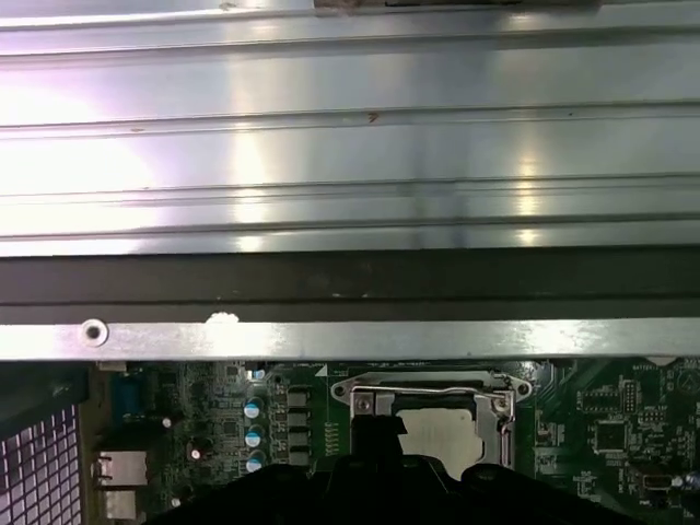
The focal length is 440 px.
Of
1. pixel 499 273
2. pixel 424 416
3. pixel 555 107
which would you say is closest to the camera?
pixel 499 273

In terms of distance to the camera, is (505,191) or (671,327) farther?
(505,191)

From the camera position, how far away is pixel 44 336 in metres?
0.076

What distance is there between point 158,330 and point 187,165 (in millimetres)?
194

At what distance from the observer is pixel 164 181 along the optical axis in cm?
24.7

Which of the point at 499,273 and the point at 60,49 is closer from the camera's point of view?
the point at 499,273

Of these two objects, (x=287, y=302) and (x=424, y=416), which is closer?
(x=287, y=302)

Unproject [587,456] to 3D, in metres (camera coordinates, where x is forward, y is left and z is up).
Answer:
(0.225, -0.126, -0.099)

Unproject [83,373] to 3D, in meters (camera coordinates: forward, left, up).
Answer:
(0.200, 0.124, -0.049)

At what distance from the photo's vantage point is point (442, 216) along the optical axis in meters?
0.247

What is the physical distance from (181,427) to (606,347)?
0.723 feet

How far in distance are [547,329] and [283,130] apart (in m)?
0.206

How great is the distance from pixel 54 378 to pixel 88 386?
0.170 ft

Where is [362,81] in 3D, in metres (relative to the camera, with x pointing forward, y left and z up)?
(0.241, -0.008, 0.105)

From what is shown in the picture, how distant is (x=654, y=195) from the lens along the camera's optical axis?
9.45 inches

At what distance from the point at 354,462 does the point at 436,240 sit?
155 millimetres

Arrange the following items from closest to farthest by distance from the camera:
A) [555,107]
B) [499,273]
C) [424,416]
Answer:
[499,273] < [424,416] < [555,107]

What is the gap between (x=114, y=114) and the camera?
23.8 cm

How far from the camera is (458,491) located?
107 millimetres

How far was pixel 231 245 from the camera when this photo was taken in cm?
25.2

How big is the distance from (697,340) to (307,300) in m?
0.066

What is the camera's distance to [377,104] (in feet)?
0.793

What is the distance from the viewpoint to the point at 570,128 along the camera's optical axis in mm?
241
